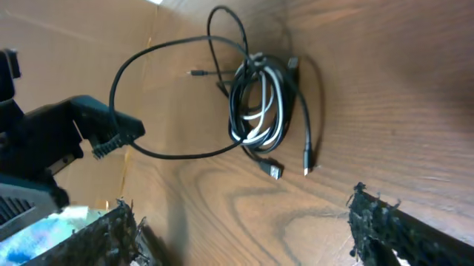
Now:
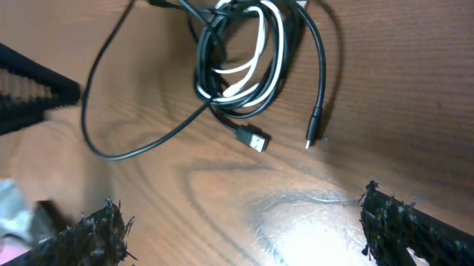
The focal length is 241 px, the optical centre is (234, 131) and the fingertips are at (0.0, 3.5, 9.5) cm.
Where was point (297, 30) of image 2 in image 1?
[293, 83]
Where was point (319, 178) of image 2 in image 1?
[318, 197]
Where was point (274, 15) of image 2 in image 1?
[272, 75]
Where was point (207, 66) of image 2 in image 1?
[236, 115]
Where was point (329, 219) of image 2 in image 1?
[328, 229]
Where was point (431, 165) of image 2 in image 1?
[392, 181]
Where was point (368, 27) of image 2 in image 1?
[339, 75]
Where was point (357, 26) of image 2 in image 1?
[332, 75]
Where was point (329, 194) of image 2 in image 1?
[326, 209]
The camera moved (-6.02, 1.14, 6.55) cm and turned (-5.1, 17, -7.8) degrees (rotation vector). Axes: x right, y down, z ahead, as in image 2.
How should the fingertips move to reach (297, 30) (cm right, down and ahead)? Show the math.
Match in image 1: (293, 83)
Lens distortion: small
Corrected for the turn = (293, 83) rotated by (5.1, -17, 7.8) degrees = (228, 66)
Shift in x = 228 - 297 = -69 px
Pixels from centre = 228 - 234 = -6 px
Depth = (focal length * move right - pixels from centre * move ahead) / shift = (241 * (-6.02) - (-6) * 6.55) / (-69) = (-1450.82 - (-39.3)) / (-69) = -1411.52 / (-69) = 20.5 cm
Right of the camera ~ 5.4 cm
Down from the camera ~ -8.7 cm
Offset = (right, down, depth) - fingertips = (5.4, -8.7, 20.5) - (0.0, 3.5, 9.5) = (5.4, -12.2, 11.0) cm
Between the fingers? no
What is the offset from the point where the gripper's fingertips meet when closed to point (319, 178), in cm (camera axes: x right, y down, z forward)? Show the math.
Match in image 1: (318, 197)
Lens distortion: small
Corrected for the turn = (318, 197) rotated by (5.1, -17, 7.8) degrees = (235, 177)
Shift in x = 235 - 319 = -84 px
Pixels from centre = 235 - 234 = 1 px
Depth = (focal length * move right - pixels from centre * move ahead) / shift = (241 * (-6.02) - 1 * 6.55) / (-84) = (-1450.82 - 6.55) / (-84) = -1457.37 / (-84) = 17.3 cm
Right of the camera = (x - centre x) * depth / focal length = (319 - 234) * 17.3 / 241 = 6.1 cm
Down from the camera = (y - centre y) * depth / focal length = (178 - 131) * 17.3 / 241 = 3.4 cm
Offset = (right, down, depth) - fingertips = (6.1, 3.4, 17.3) - (0.0, 3.5, 9.5) = (6.1, -0.1, 7.8) cm
Between the fingers? no
